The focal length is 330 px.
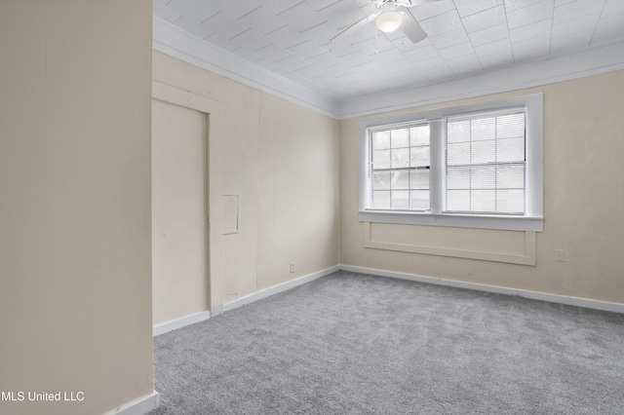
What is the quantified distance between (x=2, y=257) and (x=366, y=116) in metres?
4.46

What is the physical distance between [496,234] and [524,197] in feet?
1.73

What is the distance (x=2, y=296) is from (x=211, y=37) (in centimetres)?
263

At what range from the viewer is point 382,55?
3467 mm

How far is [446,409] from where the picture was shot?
70.4 inches

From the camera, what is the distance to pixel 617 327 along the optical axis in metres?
2.91

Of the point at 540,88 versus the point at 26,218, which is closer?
the point at 26,218

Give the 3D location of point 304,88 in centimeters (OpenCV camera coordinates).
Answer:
(-10, -163, 443)

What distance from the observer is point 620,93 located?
326 cm

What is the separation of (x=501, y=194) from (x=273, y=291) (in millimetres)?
3026

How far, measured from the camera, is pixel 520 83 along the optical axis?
376 cm

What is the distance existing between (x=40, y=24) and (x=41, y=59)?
15 centimetres

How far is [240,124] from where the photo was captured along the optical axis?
3.55m

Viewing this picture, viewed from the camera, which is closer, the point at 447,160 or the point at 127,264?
the point at 127,264

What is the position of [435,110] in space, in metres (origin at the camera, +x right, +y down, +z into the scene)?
(1.64, -1.29, 4.33)

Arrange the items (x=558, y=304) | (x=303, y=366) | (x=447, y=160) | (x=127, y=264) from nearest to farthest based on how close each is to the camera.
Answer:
1. (x=127, y=264)
2. (x=303, y=366)
3. (x=558, y=304)
4. (x=447, y=160)

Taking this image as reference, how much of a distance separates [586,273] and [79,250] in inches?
176

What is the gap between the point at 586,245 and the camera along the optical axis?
11.3 feet

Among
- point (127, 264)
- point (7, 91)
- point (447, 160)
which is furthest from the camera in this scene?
point (447, 160)

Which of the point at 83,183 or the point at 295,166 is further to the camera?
the point at 295,166

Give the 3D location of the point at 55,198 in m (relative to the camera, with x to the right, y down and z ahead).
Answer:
(-1.16, -0.04, 1.47)

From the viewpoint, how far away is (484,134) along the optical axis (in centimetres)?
404

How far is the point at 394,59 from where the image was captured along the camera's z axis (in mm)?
3596
